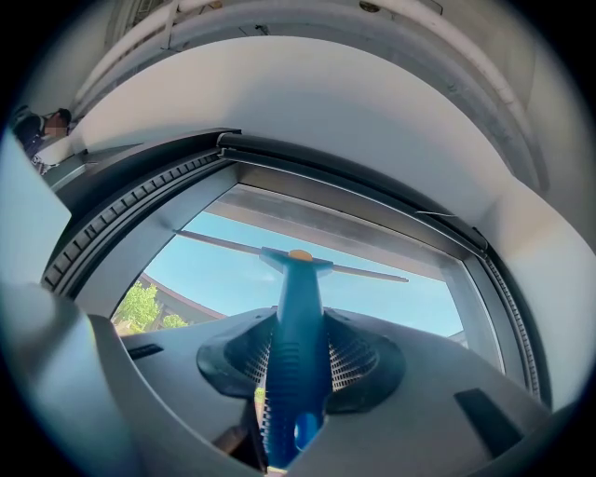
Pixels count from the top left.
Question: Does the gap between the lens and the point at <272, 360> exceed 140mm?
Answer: No.

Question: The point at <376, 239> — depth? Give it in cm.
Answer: Approx. 36.6cm.

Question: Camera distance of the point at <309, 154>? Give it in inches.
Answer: Approx. 9.0in.

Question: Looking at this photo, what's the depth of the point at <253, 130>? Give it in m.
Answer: Approx. 0.298m.

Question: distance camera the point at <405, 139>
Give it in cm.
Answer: Approx. 24.7cm.

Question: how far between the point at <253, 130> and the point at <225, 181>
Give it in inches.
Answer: Approx. 6.8in.

